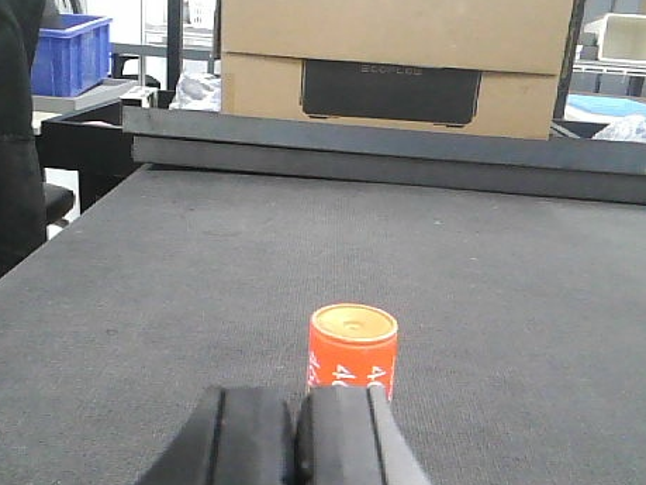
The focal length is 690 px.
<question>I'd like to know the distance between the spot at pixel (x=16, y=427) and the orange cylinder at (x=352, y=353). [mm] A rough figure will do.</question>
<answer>roughly 192 millimetres</answer>
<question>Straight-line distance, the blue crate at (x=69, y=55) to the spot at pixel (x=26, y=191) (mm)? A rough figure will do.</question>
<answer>roughly 568 millimetres</answer>
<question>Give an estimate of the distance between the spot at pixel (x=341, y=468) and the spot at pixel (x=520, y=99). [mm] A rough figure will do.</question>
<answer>roughly 939 millimetres</answer>
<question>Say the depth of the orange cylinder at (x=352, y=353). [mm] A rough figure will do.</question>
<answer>roughly 337 millimetres</answer>
